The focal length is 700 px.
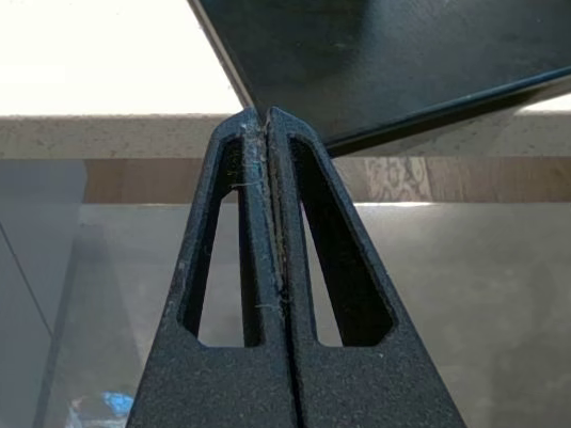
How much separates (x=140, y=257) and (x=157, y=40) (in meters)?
0.911

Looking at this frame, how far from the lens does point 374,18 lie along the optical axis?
451 millimetres

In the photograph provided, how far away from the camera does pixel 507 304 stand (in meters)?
1.289

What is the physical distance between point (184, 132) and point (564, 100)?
0.725 feet

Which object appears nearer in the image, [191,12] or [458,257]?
[191,12]

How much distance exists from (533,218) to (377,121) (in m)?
1.100

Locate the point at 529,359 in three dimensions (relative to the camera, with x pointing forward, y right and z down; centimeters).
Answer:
(122.8, 40.1, 23.9)

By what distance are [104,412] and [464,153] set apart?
1.900ft

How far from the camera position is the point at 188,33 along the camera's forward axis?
0.447 metres

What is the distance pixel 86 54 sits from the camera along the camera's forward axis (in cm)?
43.2

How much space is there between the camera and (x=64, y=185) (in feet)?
3.626

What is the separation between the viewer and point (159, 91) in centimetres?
41.2

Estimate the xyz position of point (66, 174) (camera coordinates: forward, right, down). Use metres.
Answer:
(1.117, -0.363, -0.065)

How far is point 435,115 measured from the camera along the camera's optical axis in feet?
1.279

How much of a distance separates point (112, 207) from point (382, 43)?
103.8cm

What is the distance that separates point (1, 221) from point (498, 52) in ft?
2.139

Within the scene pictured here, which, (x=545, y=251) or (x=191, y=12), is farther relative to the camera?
(x=545, y=251)

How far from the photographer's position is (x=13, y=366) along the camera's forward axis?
35.72 inches

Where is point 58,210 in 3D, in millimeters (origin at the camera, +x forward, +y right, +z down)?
(1083, -365, -5)

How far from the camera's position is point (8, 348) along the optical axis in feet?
2.908
